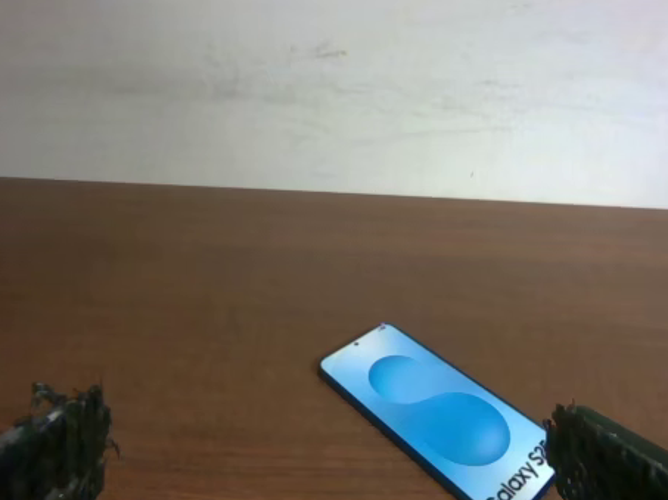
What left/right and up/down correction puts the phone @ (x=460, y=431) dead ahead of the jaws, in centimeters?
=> Right 7.6 centimeters, down 15.4 centimeters
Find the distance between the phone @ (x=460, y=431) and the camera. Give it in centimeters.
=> 29.5 centimeters
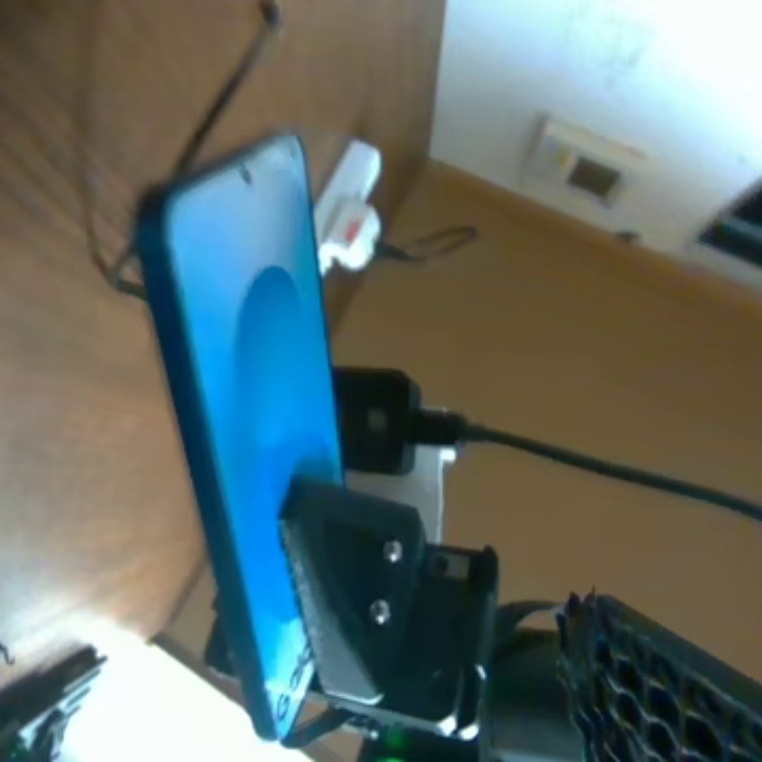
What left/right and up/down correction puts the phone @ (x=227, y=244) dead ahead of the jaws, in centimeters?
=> Left 1.3 centimeters, up 3.5 centimeters
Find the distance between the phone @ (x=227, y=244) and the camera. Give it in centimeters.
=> 14.3 centimeters
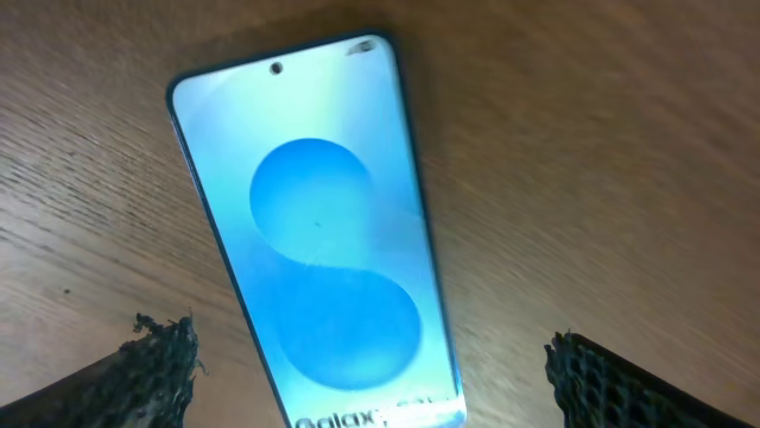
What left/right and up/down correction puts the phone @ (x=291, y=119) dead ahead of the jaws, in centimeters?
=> Left 2.9 centimeters, up 4.4 centimeters
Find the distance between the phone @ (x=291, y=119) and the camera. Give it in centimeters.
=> 12.8 centimeters
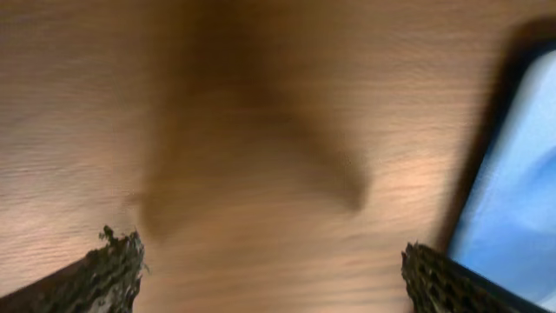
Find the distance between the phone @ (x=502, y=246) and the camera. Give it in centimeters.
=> 12.4 centimeters
